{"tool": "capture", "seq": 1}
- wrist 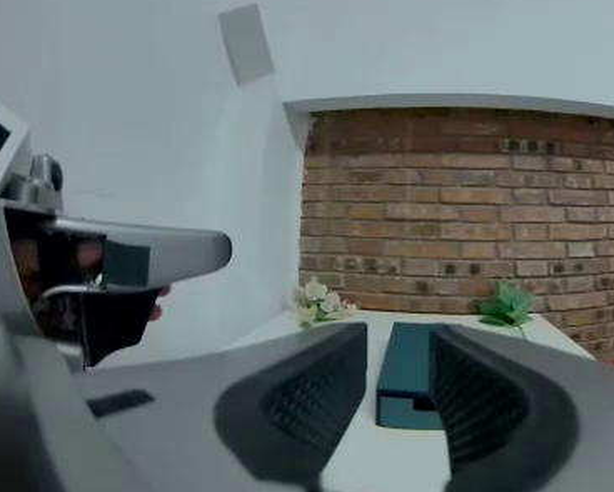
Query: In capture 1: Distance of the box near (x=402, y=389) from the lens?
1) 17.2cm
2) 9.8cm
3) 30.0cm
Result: 3
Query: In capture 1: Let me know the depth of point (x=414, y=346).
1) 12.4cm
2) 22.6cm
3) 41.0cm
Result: 3
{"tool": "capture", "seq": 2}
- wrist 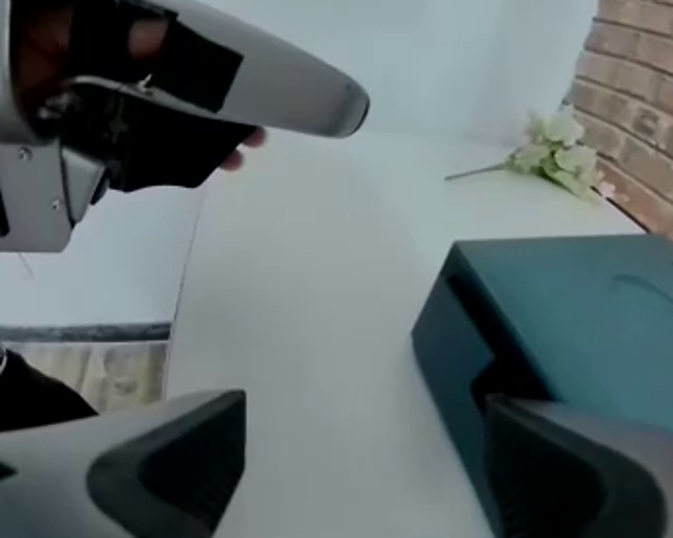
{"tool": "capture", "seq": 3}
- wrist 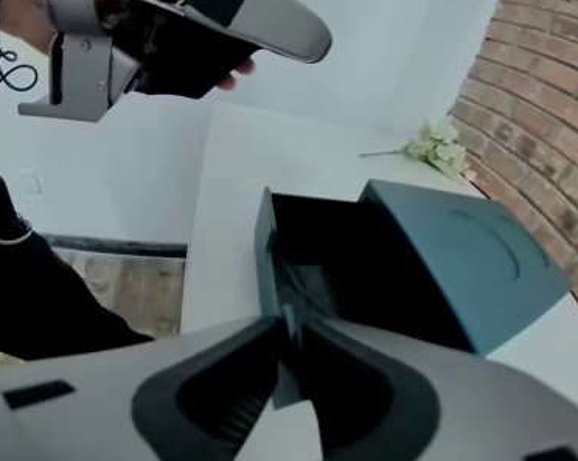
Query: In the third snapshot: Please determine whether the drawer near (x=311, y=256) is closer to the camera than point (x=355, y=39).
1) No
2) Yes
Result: 2
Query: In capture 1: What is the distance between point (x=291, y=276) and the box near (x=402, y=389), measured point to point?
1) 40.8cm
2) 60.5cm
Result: 2
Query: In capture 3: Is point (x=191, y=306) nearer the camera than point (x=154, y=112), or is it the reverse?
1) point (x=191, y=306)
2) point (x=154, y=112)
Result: 1
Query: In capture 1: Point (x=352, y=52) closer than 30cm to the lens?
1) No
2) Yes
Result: 1
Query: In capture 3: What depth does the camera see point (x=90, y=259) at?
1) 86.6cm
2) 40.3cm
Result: 1
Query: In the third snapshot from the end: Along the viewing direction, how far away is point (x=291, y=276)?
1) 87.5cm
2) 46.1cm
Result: 1
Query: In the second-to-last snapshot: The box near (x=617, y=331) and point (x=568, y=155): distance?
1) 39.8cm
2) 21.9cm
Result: 1
